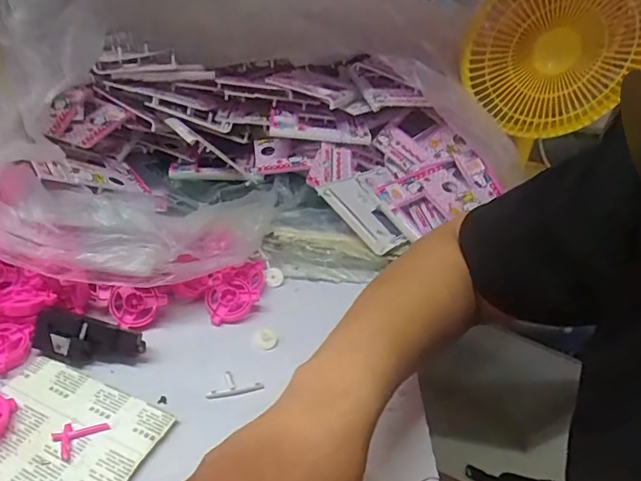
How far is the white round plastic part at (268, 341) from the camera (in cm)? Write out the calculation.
Endpoints: (255, 340), (278, 340)
Real span ≈ 2.3 cm
Apparent span = 278 - 255 = 23 px
Focal length ≈ 490 px
Distance from the camera = focal length × real span / apparent span = 490 × 2.3 / 23 = 49.0 cm
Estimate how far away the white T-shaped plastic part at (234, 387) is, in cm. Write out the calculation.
Endpoints: (205, 395), (264, 385)
Real span ≈ 5.3 cm
Apparent span = √((264 - 205)² + (395 - 385)²) = 60 px
Distance from the camera = focal length × real span / apparent span = 490 × 5.3 / 60 = 43.3 cm
